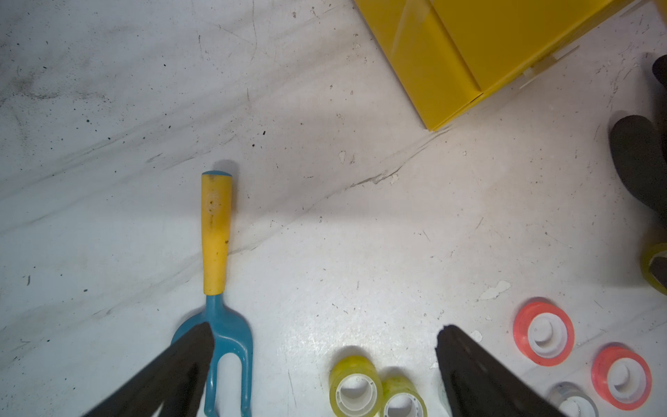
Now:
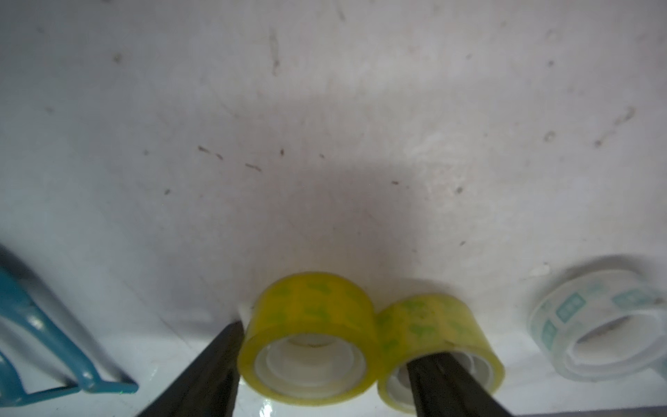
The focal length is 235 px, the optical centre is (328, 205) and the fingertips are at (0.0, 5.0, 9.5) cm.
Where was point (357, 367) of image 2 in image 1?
[373, 401]
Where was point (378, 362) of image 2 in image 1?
[381, 396]
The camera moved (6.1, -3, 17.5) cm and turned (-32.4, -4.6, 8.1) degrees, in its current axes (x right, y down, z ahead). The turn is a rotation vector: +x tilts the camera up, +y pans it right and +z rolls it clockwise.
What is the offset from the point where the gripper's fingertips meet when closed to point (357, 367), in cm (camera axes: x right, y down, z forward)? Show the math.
Match in image 1: (373, 401)
Lens distortion: small, but non-square pixels can throw off triangulation
Estimated depth ≈ 8.0 cm
Right of the camera ≈ 1.0 cm
Down from the camera ≈ 5.2 cm
Offset = (right, down, depth) − fingertips = (1.0, 5.2, 8.0) − (0.0, 5.0, 9.5) = (1.0, 0.2, -1.5) cm
Between the fingers? yes
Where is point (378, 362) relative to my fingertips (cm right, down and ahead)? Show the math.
Match in image 1: (381, 396)
Lens distortion: small, but non-square pixels can throw off triangulation
Estimated depth ≈ 7.6 cm
Right of the camera ≈ 1.6 cm
Down from the camera ≈ 4.7 cm
Offset = (right, down, depth) − fingertips = (1.6, 4.7, 7.6) − (0.0, 5.0, 9.5) = (1.6, -0.3, -1.9) cm
Between the fingers? maybe
